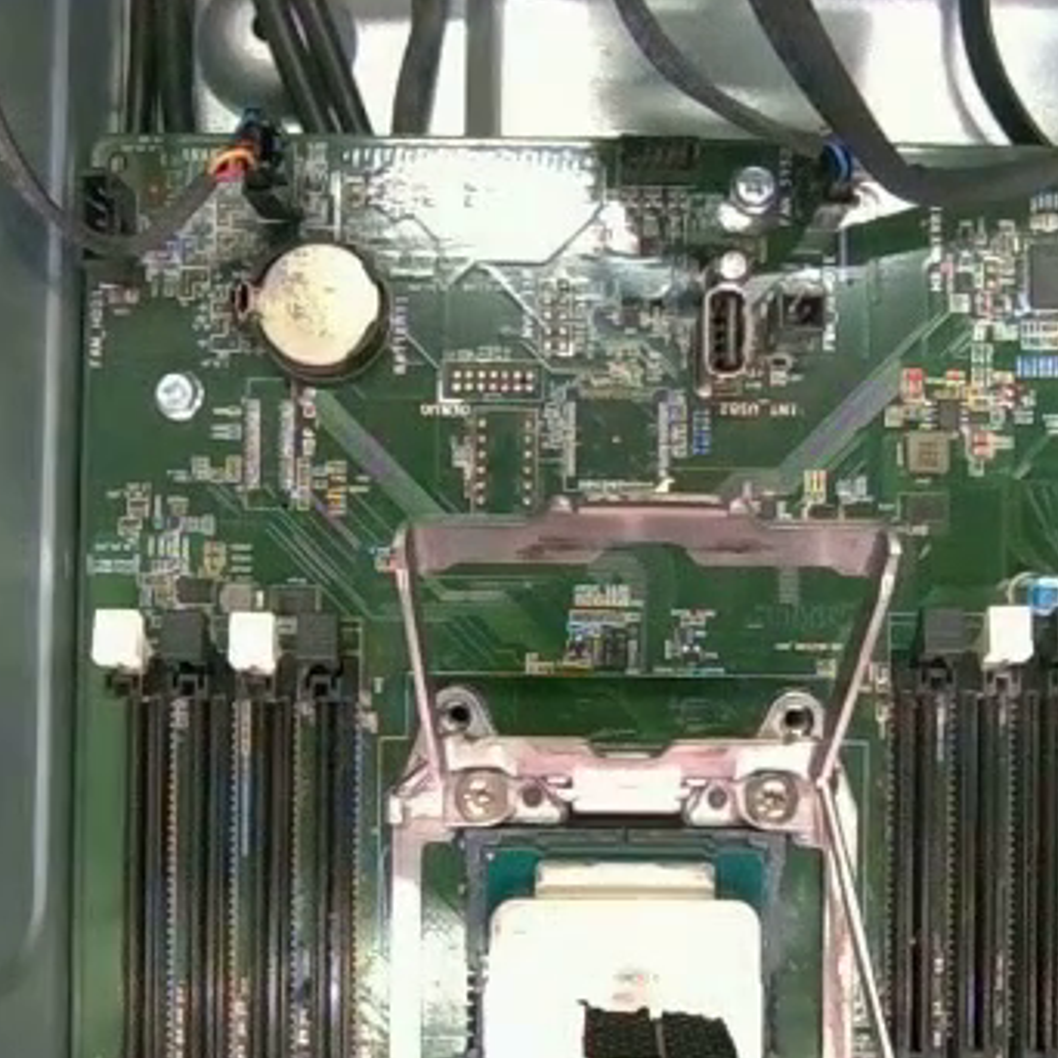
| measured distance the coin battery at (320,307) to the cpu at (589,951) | 11 cm |
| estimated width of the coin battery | 2 cm |
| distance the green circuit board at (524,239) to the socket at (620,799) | 9 cm |
